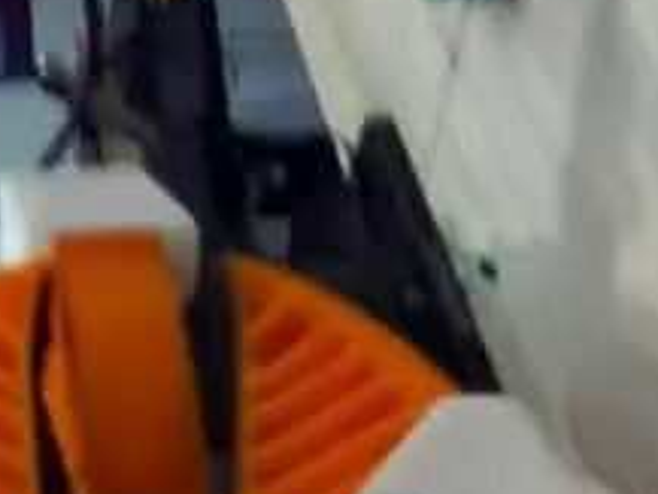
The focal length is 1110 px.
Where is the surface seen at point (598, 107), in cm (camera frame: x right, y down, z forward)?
(7.8, -4.2, 35.3)

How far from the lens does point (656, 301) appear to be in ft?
1.094

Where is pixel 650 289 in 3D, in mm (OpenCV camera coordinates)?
(88, 12, 336)

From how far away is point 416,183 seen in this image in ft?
1.614

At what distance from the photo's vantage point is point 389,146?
1.653ft

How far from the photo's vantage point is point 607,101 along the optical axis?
34.9cm

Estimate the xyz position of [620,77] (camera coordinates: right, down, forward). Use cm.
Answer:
(8.1, -4.9, 34.1)

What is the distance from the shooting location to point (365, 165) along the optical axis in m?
0.523

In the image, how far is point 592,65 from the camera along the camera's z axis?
0.355 metres

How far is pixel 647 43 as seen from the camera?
32.7 centimetres

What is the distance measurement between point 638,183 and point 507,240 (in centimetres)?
8.3

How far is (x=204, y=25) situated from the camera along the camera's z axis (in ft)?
2.688

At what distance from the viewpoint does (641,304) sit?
340 mm
